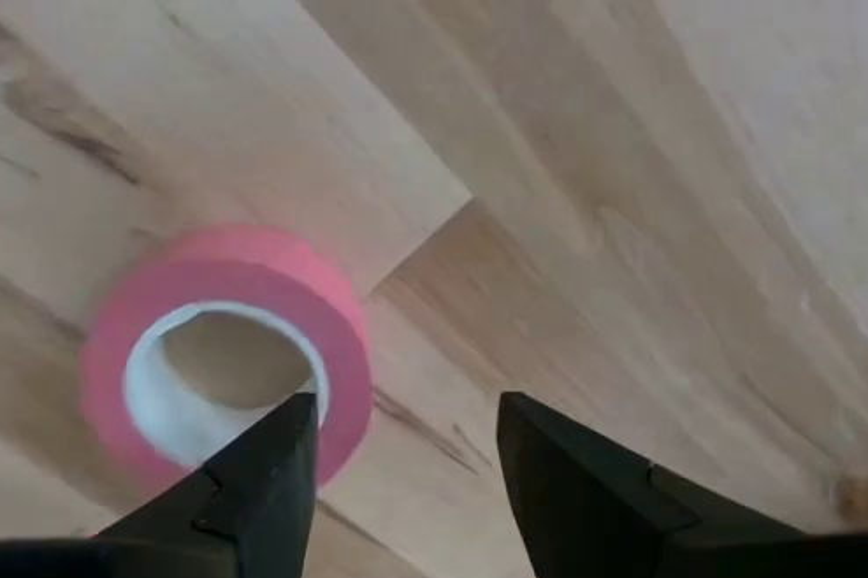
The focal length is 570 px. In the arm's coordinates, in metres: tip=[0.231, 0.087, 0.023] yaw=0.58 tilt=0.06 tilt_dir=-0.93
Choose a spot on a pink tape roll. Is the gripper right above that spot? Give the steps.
Pink tape roll: pixel (239, 269)
Where the gripper would land: (403, 327)
Error right in the picture ~ -0.035 m
Error up in the picture ~ 0.023 m
Picture right, in the arm's axes = (cos(yaw), sin(yaw)) = (cos(0.58), sin(0.58)) = (0.836, 0.548)
Picture up, in the arm's axes = (-sin(yaw), cos(yaw)) = (-0.548, 0.836)
Move = error right * picture right + error up * picture up = -0.035 * (0.836, 0.548) + 0.023 * (-0.548, 0.836) = (-0.042, 0.000) m
Target = tip + move = (0.231, 0.087) + (-0.042, 0.000) = (0.189, 0.087) m
Distance to move = sqrt((-0.042)**2 + 0.000**2) = 0.042 m
Lined up (within 0.02 m)? 0.042 >= 0.02, so no
